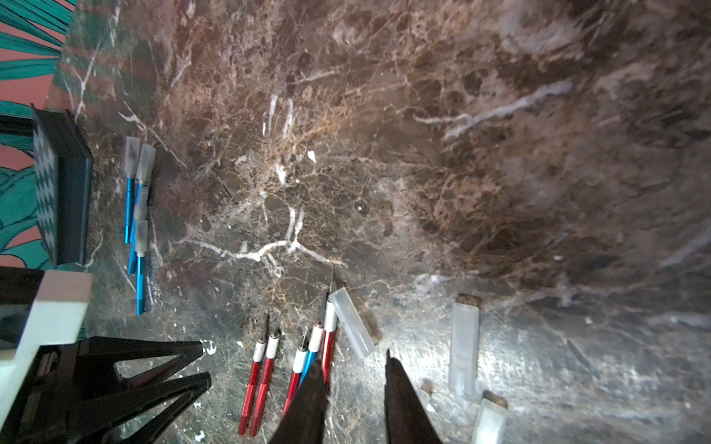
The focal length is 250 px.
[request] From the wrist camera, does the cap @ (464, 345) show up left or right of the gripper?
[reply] Right.
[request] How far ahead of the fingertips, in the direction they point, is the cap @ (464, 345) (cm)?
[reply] 2.3 centimeters.
